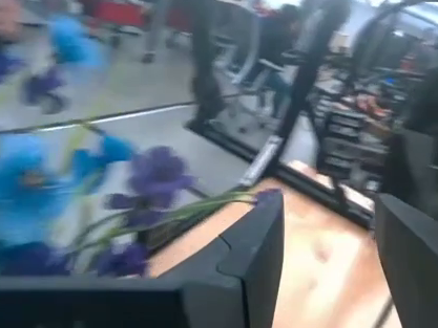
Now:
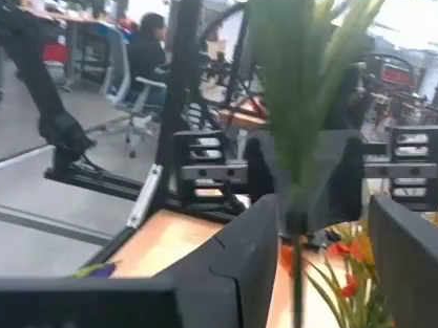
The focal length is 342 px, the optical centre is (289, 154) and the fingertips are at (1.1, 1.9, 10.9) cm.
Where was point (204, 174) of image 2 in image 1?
[340, 149]
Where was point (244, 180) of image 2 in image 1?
[380, 163]
